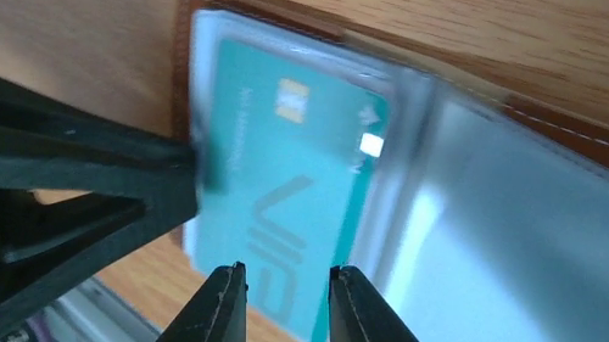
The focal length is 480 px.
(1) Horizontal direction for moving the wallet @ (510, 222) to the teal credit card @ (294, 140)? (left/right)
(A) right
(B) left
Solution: B
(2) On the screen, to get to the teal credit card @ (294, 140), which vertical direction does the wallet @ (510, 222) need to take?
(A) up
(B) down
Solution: A
